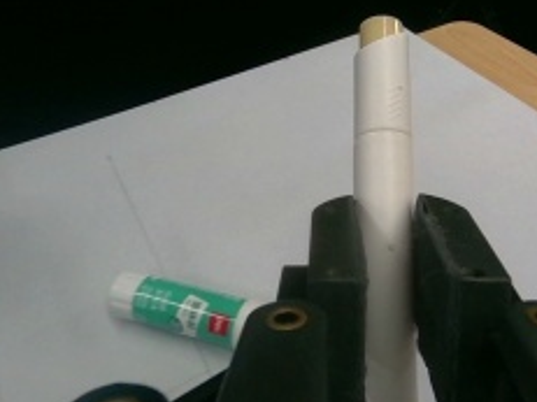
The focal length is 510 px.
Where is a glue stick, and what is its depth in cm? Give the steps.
Location: (173, 310)
Edges: (176, 333), (188, 285)
Apparent span = √((188 - 176)² + (333 - 285)²) = 49 px
True span ≈ 2.4 cm
Distance from the camera = focal length · true span / apparent span = 510 · 2.4 / 49 = 25.0 cm
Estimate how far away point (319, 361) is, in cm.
6.1
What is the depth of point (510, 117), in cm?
39.2
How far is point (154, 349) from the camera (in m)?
0.259
